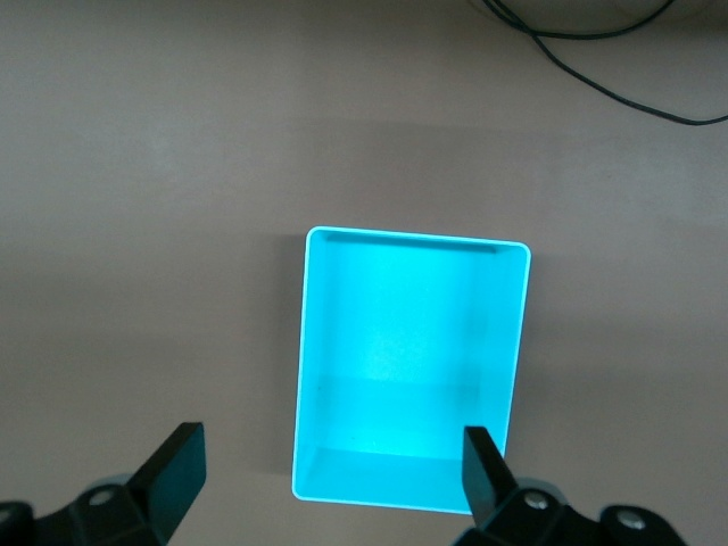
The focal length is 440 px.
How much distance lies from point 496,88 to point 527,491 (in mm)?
539

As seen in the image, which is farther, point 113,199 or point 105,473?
point 105,473

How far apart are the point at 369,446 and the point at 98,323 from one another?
0.408 metres

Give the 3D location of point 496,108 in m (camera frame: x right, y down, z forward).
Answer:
(0.163, -0.209, 0.550)

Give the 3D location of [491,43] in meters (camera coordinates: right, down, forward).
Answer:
(0.155, -0.286, 0.541)

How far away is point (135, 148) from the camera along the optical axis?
56.7 centimetres

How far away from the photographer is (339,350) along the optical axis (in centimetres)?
59.3

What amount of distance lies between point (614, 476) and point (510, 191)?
420mm

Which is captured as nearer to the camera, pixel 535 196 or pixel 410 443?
pixel 535 196

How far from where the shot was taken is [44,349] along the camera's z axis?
60.4cm

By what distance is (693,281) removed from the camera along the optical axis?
0.570 m

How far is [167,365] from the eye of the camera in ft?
1.978

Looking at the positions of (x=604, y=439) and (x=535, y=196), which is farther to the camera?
(x=604, y=439)

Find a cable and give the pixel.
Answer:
(603, 89)

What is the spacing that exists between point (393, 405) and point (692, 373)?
0.404 metres

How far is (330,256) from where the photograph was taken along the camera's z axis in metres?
0.577

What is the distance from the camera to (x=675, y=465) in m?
0.601

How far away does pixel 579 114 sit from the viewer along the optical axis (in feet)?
1.800
